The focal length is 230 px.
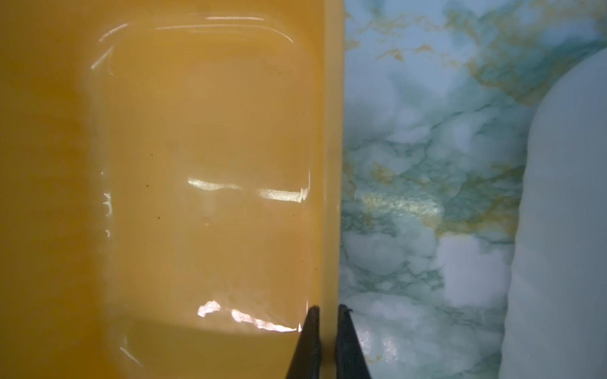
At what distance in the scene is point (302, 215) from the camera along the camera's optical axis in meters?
0.135

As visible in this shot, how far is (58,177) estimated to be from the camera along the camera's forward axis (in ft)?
0.456

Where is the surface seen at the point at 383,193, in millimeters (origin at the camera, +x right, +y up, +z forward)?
(47, -2, 128)

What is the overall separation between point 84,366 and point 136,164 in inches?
4.76

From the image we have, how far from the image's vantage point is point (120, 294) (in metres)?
0.163

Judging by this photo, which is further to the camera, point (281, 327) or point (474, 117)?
point (281, 327)

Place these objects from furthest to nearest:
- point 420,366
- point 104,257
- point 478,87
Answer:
point 104,257 → point 420,366 → point 478,87

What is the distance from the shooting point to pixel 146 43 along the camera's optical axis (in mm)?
136

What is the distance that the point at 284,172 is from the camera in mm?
133

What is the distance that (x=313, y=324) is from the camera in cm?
7.8

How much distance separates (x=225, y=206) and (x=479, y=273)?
0.502 feet

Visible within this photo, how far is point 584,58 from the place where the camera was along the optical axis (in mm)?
106

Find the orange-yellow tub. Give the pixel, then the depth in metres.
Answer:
(189,167), 0.142 metres

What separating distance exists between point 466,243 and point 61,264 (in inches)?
9.08

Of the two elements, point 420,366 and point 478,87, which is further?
point 420,366

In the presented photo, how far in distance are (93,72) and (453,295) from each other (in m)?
0.242

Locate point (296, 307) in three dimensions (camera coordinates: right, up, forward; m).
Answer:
(-0.003, -0.068, 0.142)

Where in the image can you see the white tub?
[580, 220]

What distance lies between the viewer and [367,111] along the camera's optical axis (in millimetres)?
125
